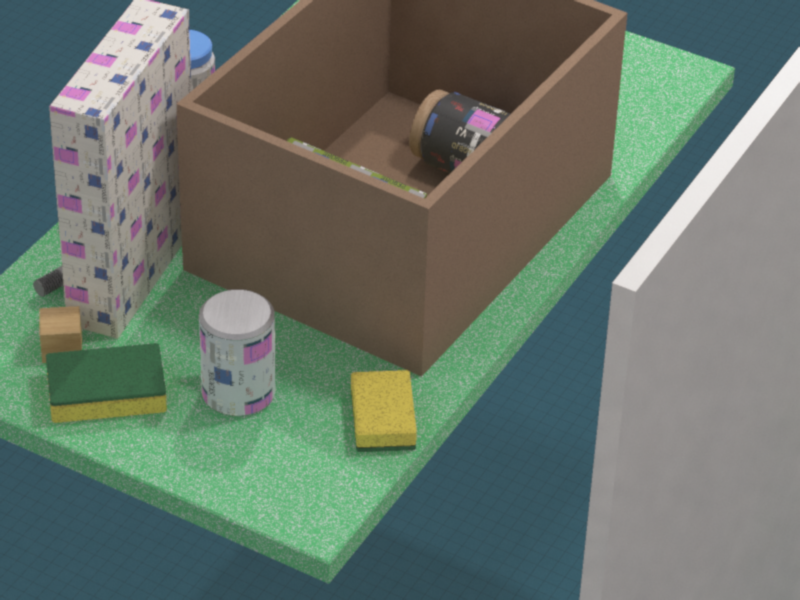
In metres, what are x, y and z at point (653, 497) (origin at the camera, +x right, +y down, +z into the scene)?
(0.224, 0.175, 2.271)

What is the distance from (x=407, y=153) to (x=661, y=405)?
0.78 meters

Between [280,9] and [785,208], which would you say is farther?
[280,9]

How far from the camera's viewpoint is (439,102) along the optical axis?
2825 millimetres

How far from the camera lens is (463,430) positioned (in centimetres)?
387.4

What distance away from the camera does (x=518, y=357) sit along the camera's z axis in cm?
400.0

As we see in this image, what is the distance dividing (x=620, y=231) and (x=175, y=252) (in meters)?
1.61

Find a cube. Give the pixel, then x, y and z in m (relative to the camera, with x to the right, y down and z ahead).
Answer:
[60,330], at (-0.343, 0.031, 2.596)

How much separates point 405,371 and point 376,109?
471 mm

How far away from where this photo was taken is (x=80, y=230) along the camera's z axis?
8.429 ft

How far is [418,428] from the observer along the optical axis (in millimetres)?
2560

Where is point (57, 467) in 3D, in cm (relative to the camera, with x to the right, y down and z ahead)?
(-50.6, 24.7, 379.3)

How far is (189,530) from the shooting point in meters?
3.70

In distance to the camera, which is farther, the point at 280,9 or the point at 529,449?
the point at 280,9

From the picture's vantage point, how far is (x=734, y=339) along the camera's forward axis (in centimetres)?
233.1

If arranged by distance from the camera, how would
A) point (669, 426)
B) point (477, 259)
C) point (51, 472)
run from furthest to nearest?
point (51, 472), point (477, 259), point (669, 426)

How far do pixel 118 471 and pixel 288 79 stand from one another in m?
0.50

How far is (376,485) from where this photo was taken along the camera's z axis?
2.50 m
